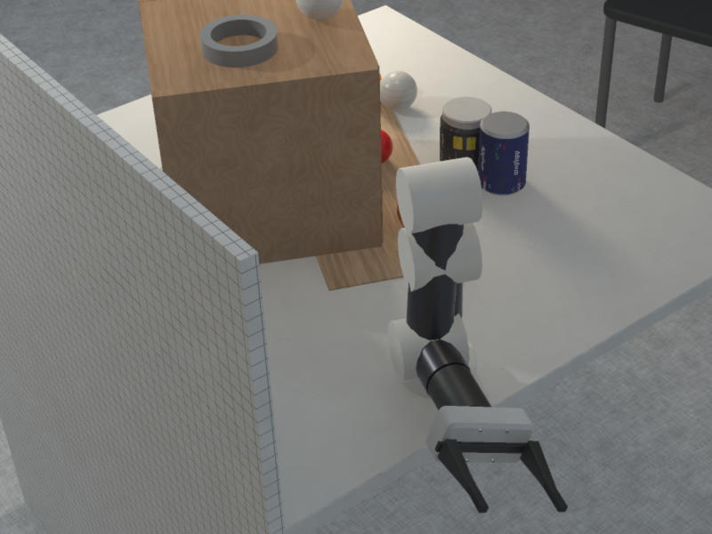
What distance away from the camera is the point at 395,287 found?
1.788 metres

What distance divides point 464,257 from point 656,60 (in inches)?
100.63

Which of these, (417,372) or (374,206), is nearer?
(417,372)

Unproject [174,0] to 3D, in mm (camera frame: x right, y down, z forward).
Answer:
(-263, -388, 1853)

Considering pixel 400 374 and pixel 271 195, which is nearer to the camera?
pixel 400 374

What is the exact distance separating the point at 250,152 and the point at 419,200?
362mm

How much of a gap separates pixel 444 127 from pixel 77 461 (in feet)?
2.571

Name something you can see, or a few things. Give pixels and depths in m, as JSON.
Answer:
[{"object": "ball", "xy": [398, 90], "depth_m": 2.107}]

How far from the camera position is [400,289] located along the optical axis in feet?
5.850

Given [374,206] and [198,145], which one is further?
[374,206]

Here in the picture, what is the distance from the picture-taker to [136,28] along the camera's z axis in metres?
4.107

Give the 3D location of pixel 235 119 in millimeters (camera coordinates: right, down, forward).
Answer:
(-159, -194, 1680)

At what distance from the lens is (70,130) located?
141.6 cm

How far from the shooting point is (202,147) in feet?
5.565

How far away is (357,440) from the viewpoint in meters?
1.558

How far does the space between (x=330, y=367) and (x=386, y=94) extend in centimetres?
62.1

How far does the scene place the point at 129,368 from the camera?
1.598 m

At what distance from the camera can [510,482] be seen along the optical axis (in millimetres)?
2537
